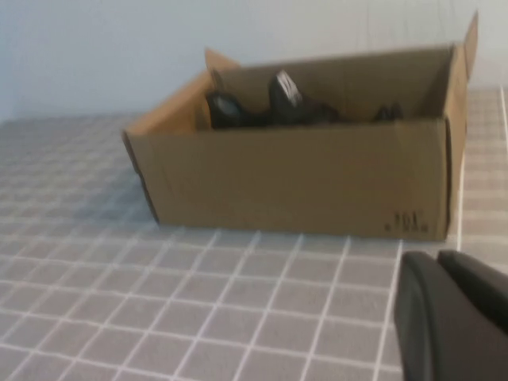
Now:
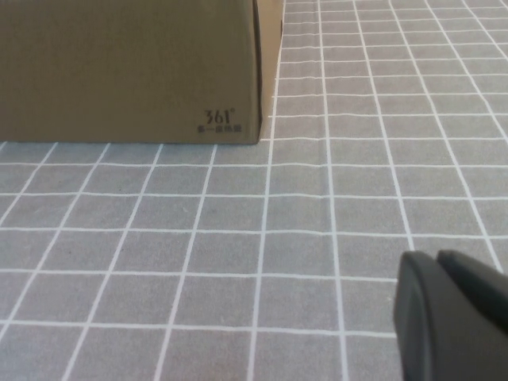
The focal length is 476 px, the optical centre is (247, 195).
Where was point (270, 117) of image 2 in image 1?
[457, 216]
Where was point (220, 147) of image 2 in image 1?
[406, 242]
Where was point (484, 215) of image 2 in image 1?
out of view
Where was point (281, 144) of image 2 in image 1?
[469, 244]
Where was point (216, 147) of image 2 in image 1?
[402, 242]
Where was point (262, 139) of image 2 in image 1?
[449, 235]
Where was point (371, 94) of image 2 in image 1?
out of view
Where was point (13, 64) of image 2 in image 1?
[236, 171]
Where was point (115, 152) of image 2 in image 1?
[309, 242]
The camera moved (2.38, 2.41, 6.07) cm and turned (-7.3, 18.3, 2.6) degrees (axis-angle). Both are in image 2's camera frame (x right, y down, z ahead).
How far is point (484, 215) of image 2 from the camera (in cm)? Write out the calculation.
In image 1: out of view, so can't triangulate
Depth by eye ≈ 32.8 cm
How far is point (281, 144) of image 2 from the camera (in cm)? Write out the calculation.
In image 1: (469, 244)
Lens distortion: small
With the camera's turn undone = (469, 244) rotated by (7.3, -18.3, -2.6) degrees = (303, 175)
Parallax in y = 175 − 144 = 31 px
Pixels from centre = 175 − 195 = -20 px
Depth = (focal length × move down − pixels from centre × move ahead) / parallax = (476 × 2.41 − (-20) × 6.07) / 31 = (1147.16 − (-121.4)) / 31 = 1268.56 / 31 = 40.9 cm
